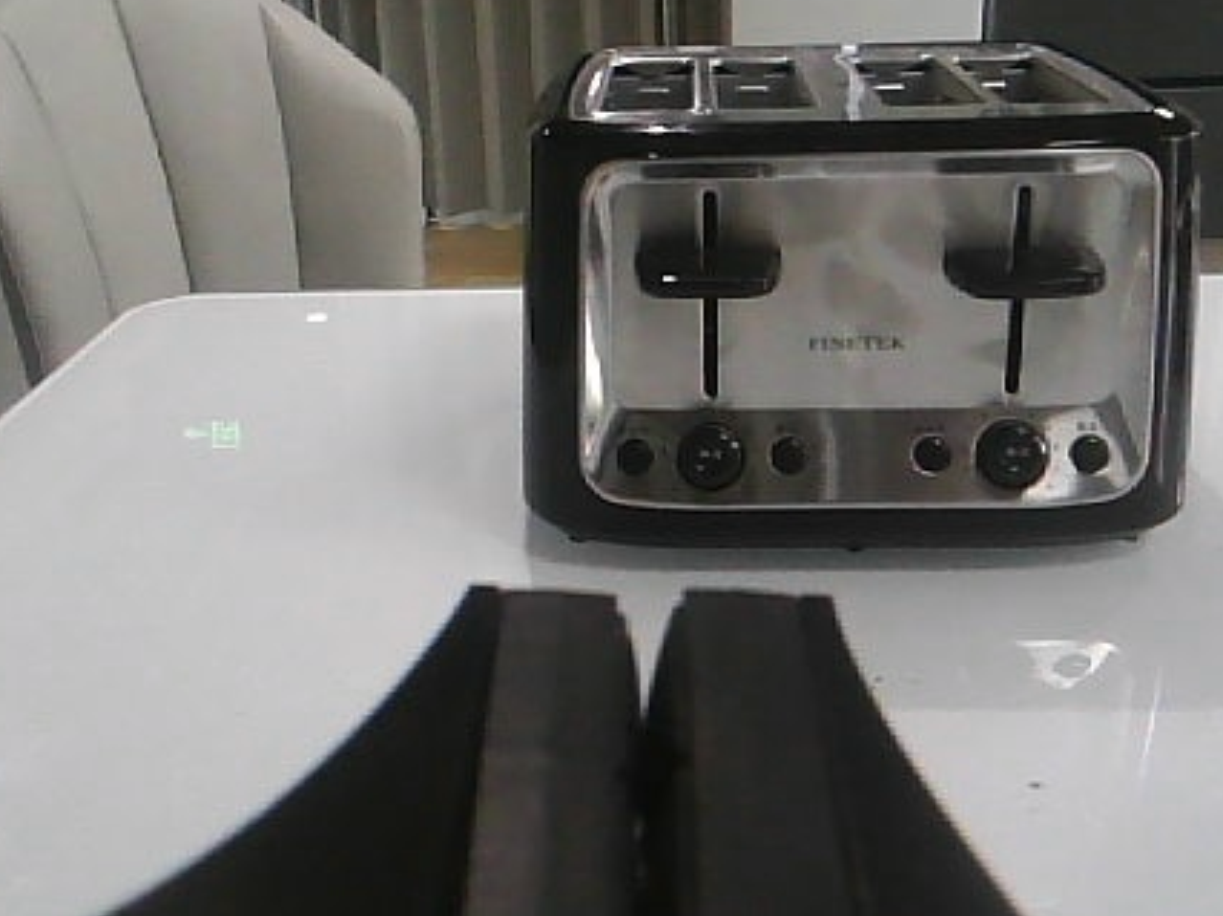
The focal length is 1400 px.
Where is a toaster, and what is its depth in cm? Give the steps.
Location: (862, 291)
Edges: (526, 294), (1192, 294)
Apparent size = 1192 - 526 = 666 px
Real size ≈ 24.9 cm
Depth = focal length × real size / apparent size = 1400 × 24.9 / 666 = 52.3 cm
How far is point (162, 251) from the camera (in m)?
1.54
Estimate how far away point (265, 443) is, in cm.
69.4
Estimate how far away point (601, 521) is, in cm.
55.6
